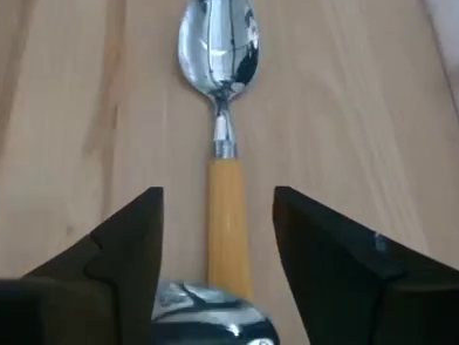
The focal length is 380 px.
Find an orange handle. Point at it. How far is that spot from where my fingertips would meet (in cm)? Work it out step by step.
Where the fingertips would meet: at (220, 197), depth ~ 10.9 cm
Orange handle: at (230, 278), depth ~ 14.0 cm
Ahead = object depth - fingertip depth = 14.0 - 10.9 = 3.1 cm
Right of the fingertips ~ 0.6 cm
Down from the fingertips ~ 3.5 cm
Total distance = sqrt(ahead**2 + right**2 + down**2) = sqrt(3.1**2 + 0.6**2 + 3.5**2) = 4.7 cm
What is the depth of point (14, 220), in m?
0.148
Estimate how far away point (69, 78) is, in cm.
18.0
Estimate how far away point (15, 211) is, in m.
0.150
